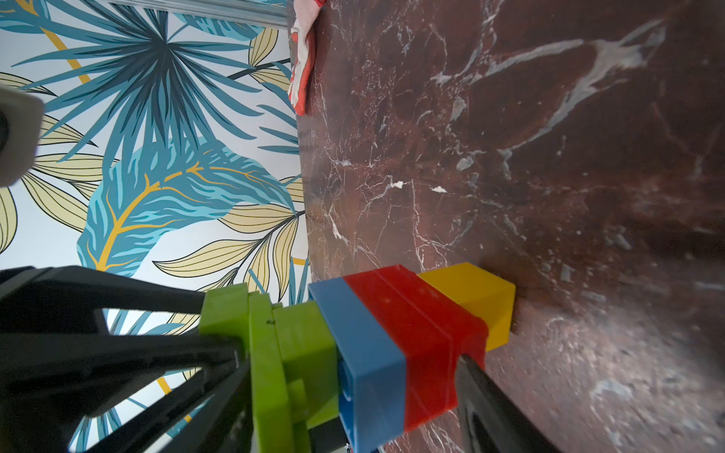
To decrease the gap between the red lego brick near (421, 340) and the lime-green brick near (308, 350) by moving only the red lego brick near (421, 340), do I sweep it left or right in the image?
left

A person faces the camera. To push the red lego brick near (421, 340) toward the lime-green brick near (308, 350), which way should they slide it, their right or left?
right

